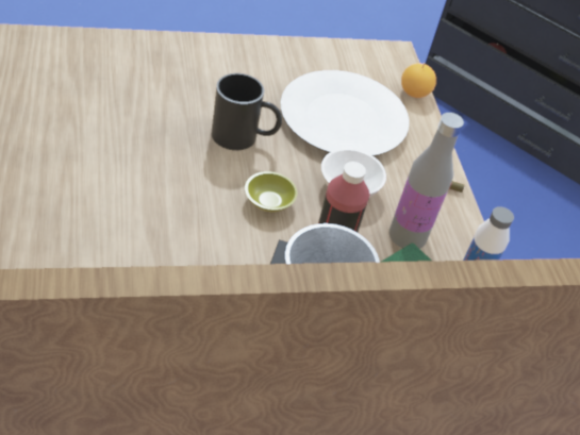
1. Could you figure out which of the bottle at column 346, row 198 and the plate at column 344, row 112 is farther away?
the plate
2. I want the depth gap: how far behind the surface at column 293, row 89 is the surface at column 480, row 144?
108 cm
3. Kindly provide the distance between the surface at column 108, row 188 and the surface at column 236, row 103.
23 cm
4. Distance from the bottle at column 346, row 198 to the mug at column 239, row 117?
24 cm
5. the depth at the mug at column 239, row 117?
129 cm
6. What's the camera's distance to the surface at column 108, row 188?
124 cm
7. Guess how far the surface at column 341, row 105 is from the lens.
145 cm
